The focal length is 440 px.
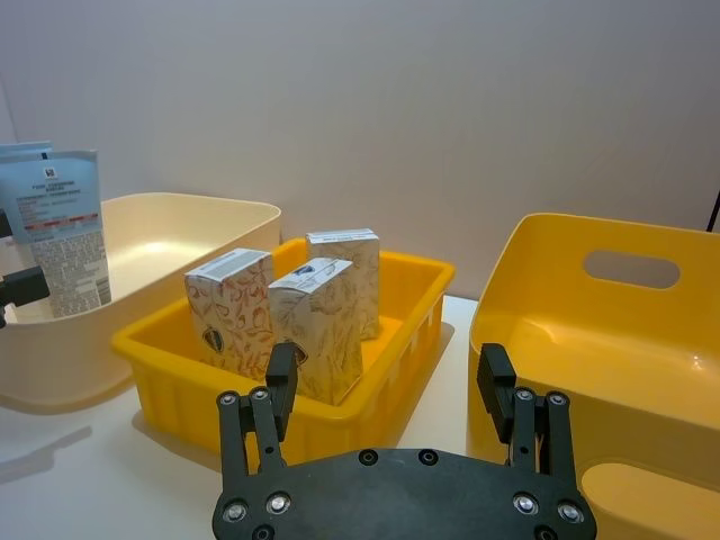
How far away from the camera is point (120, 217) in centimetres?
60.5

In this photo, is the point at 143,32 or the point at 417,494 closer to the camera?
the point at 417,494

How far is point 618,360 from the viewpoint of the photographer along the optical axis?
40.6 cm

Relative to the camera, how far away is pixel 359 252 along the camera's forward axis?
38.6 centimetres

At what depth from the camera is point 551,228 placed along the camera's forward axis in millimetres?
424

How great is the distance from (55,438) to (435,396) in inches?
10.91

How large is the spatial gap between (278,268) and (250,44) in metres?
0.274

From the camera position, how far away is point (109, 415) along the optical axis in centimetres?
32.3

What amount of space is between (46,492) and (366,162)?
1.338 feet

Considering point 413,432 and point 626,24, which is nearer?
point 413,432

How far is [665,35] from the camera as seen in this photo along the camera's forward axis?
368 mm

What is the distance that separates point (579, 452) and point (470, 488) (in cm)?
10.3

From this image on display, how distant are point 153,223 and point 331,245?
0.382 m

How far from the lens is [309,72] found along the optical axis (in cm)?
49.8

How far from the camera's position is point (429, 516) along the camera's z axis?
0.101 m

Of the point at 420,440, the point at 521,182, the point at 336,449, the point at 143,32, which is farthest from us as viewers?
the point at 143,32

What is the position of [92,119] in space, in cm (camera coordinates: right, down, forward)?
(-40.3, -22.5, 65.6)

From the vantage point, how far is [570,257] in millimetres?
427

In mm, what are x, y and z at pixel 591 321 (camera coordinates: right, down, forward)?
(228, 51, 437)

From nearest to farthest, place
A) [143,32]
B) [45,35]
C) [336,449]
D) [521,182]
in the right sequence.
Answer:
[336,449], [521,182], [143,32], [45,35]

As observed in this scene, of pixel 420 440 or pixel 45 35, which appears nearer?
pixel 420 440

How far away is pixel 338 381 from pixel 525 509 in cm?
22.7

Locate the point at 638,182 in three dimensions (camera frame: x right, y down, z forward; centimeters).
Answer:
(26.1, -8.2, 41.4)
